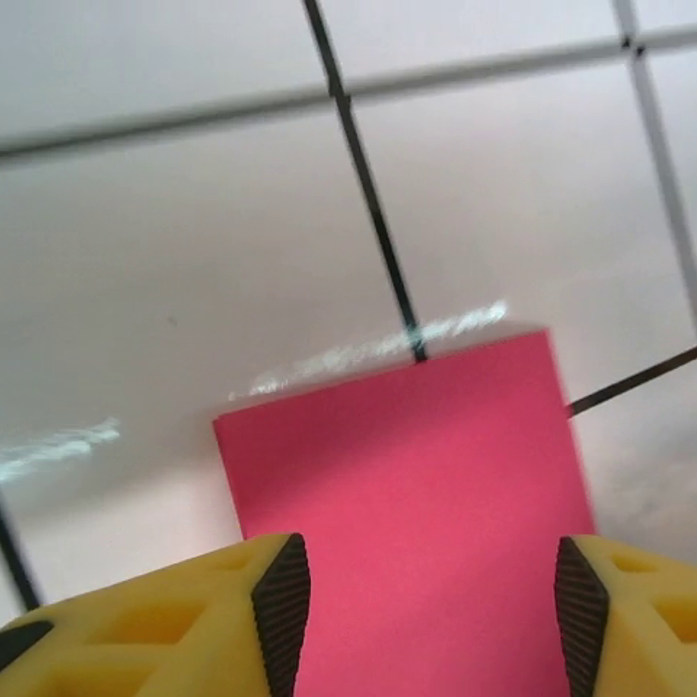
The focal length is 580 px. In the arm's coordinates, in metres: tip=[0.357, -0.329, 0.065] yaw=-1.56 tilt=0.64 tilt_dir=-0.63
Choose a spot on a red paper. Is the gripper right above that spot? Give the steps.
Red paper: pixel (429, 478)
Spot straight below the gripper: (341, 495)
Error right in the picture ≈ 0.024 m
Error up in the picture ≈ 0.003 m
Picture right, in the arm's axes = (cos(yaw), sin(yaw)) = (cos(-1.56), sin(-1.56)) = (0.011, -1.000)
Picture up, in the arm's axes = (-sin(yaw), cos(yaw)) = (1.000, 0.011)
Move = error right * picture right + error up * picture up = 0.024 * (0.011, -1.000) + 0.003 * (1.000, 0.011) = (0.003, -0.024) m
Target = tip + move = (0.357, -0.329) + (0.003, -0.024) = (0.360, -0.353) m
Length of the move = sqrt(0.003^2 + (-0.024)^2) = 0.024 m
Lined up (within 0.02 m)? 0.024 >= 0.02, so no
